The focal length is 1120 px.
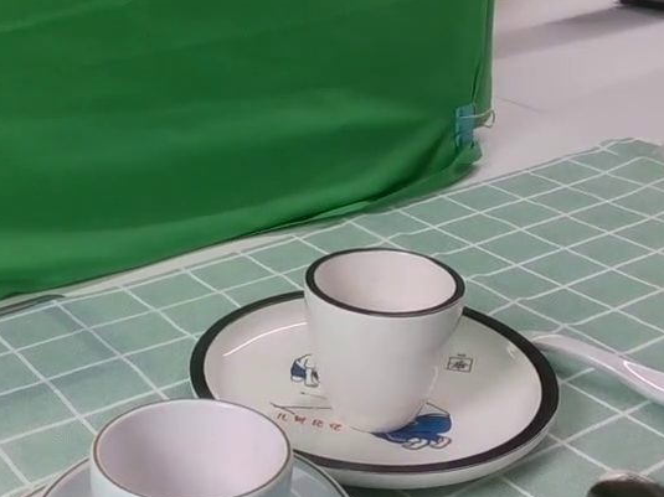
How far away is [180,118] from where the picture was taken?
2.386 ft

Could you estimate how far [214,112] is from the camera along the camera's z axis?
0.744 metres

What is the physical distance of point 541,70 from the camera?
4.052 ft

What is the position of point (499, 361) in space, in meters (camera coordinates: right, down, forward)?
(0.092, 0.062, 0.626)

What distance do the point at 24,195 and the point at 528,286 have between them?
329 mm

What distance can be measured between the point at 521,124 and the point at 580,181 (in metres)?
0.147

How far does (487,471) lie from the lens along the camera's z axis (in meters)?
0.528

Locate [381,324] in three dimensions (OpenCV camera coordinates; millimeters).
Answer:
(23, 35, 521)

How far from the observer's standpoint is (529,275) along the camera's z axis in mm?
762

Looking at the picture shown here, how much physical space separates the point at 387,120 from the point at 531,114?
10.76 inches

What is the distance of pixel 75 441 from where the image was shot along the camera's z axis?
21.66 inches

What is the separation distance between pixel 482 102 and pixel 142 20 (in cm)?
34.6

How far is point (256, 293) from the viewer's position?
71.7 centimetres

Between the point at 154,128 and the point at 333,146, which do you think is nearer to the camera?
the point at 154,128

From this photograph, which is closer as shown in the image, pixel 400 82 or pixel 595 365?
pixel 595 365

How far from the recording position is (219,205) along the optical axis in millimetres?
774

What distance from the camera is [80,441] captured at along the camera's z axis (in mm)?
550

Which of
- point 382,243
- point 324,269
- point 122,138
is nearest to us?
point 324,269

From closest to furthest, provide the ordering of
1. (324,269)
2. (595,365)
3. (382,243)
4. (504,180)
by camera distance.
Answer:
(324,269), (595,365), (382,243), (504,180)

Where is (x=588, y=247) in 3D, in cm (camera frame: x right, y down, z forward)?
(18.0, -0.1, 81.0)

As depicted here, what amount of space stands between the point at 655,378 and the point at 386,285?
0.162 metres

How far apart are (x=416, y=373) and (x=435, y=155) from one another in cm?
38.8

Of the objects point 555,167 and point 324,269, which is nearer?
point 324,269
